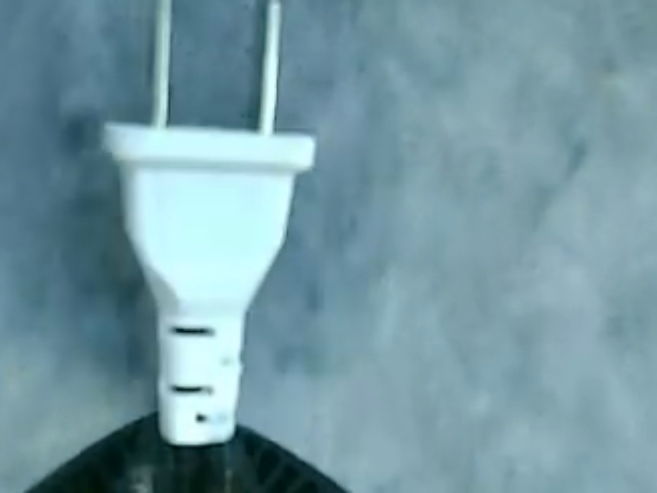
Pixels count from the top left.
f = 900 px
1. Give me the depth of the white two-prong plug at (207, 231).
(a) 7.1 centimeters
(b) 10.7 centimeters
(b) 10.7 centimeters
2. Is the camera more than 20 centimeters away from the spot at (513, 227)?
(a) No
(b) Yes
(a) No
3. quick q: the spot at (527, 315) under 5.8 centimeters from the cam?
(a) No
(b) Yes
(a) No
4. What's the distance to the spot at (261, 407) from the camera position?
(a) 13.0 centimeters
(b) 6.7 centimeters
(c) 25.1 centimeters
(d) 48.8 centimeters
(a) 13.0 centimeters
